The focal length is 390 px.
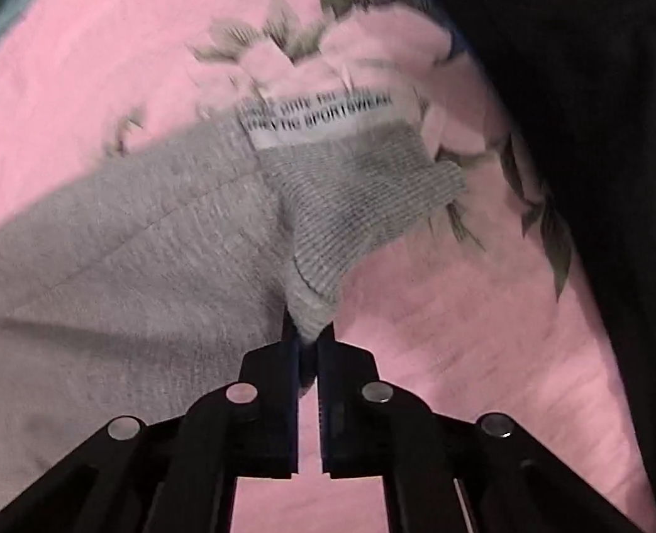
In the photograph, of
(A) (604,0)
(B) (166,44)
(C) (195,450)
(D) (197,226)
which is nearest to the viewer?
(C) (195,450)

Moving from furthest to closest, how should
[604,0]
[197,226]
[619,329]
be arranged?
[197,226] > [619,329] > [604,0]

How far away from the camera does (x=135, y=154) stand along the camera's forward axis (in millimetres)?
166

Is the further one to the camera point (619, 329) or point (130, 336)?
point (130, 336)

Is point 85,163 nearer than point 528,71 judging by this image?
No

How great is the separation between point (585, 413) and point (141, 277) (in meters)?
0.19

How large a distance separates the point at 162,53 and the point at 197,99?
45 millimetres

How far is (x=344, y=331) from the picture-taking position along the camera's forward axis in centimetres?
14.3

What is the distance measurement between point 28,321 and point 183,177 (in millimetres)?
129

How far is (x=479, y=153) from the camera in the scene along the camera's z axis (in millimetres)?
143

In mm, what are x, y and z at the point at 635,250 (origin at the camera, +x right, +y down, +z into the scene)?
(106, -2, 102)

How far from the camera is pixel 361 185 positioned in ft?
0.45

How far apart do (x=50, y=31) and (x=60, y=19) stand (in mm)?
12

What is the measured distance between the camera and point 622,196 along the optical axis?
0.335 ft

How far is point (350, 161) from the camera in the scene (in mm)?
144

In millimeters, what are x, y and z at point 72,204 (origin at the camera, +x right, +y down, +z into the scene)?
(-130, -28, 165)

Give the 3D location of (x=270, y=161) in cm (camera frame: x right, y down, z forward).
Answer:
(-2.3, -4.2, 14.9)

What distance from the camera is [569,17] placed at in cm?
9.3

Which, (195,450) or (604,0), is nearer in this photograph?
(195,450)

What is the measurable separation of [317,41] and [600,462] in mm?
225

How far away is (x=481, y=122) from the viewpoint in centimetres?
14.4

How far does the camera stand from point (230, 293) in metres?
0.15

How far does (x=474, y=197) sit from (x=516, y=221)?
0.02m
